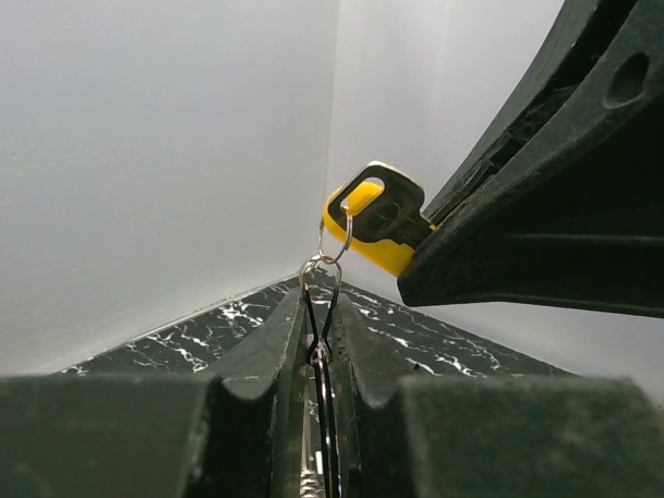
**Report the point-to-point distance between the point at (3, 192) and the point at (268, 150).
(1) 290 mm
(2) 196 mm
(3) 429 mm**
(3)

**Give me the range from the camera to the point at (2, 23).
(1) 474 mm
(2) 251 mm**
(1)

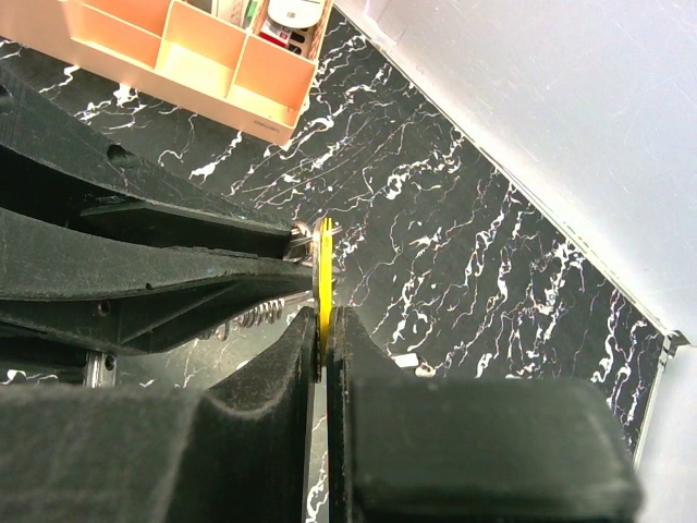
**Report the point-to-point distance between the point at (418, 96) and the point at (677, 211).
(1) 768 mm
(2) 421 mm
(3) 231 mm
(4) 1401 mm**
(2)

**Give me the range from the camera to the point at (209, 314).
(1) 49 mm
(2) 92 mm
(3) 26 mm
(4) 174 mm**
(4)

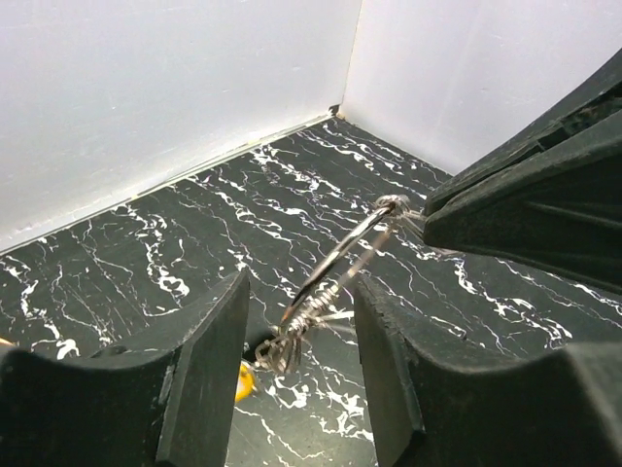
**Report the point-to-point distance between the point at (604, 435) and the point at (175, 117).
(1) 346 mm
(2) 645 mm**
(2)

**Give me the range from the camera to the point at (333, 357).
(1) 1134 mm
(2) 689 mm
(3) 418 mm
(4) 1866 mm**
(3)

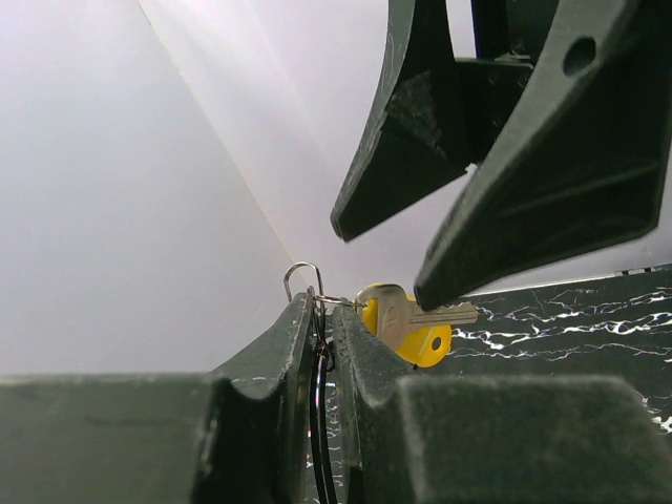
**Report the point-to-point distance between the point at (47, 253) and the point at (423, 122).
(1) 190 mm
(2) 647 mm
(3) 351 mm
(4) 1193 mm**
(2)

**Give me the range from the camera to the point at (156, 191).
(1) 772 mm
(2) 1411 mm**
(1)

